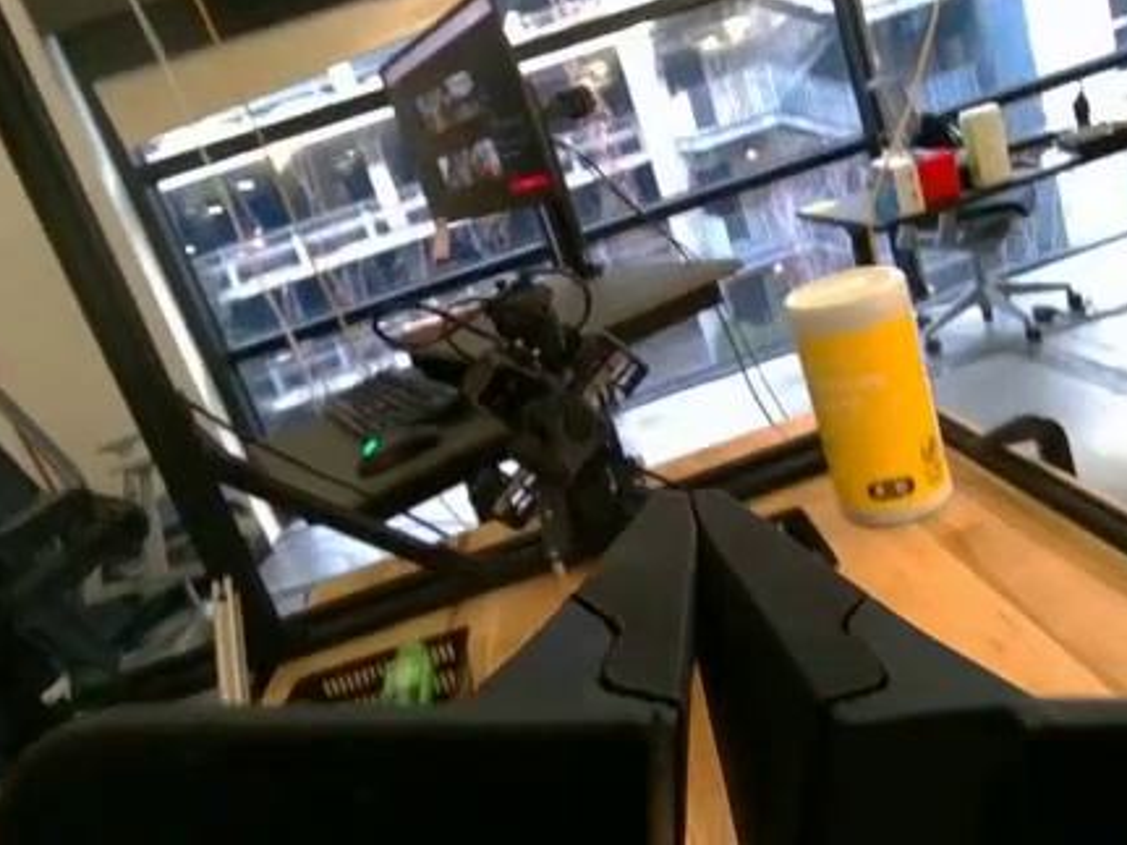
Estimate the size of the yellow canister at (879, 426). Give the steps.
Actual size ≈ 22.4 cm
Endpoints: (841, 274), (903, 520)
Size in the image = sqrt((903 - 841)^2 + (520 - 274)^2) = 254 px
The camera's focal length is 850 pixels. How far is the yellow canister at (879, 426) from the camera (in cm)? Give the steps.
Depth = focal length * actual size / size in the image = 850 * 22.4 / 254 = 75.0 cm
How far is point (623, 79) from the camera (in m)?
3.855
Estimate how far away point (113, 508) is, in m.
1.048
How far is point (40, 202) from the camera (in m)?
0.728
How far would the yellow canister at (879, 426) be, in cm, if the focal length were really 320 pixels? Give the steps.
Depth = focal length * actual size / size in the image = 320 * 22.4 / 254 = 28.2 cm
